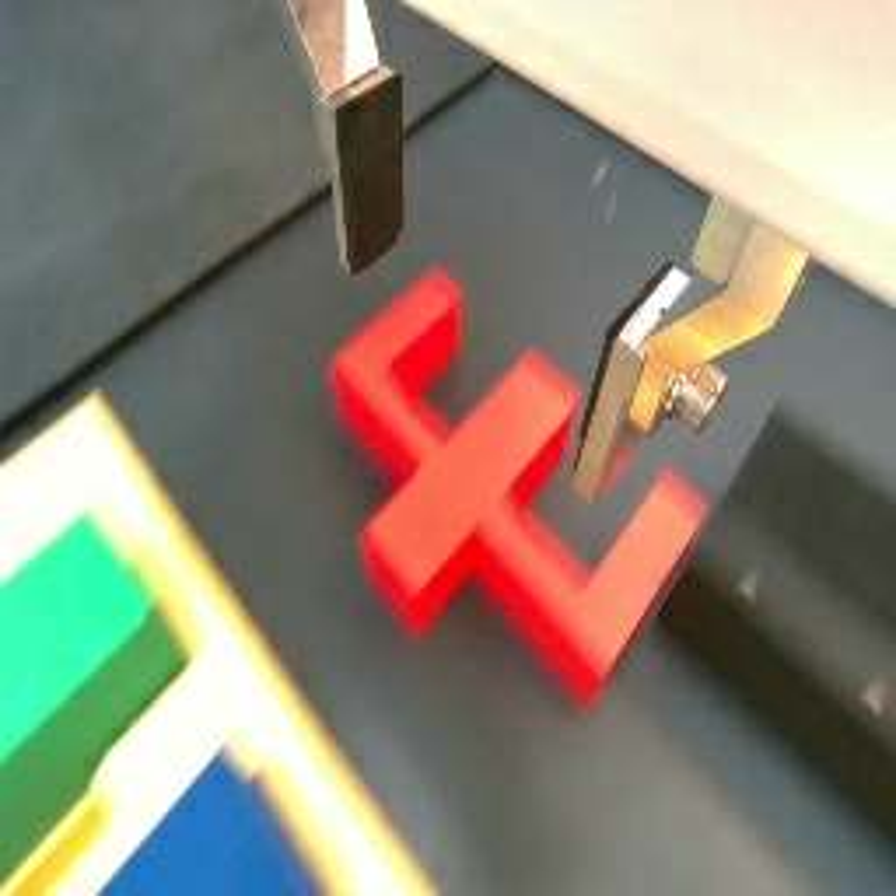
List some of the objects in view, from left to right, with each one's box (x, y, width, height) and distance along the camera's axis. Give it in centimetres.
1. green block: [0, 518, 186, 364]; 14.1 cm
2. blue block: [105, 756, 217, 140]; 12.1 cm
3. red plastic block: [332, 273, 375, 431]; 21.9 cm
4. black plastic part: [662, 413, 234, 423]; 22.9 cm

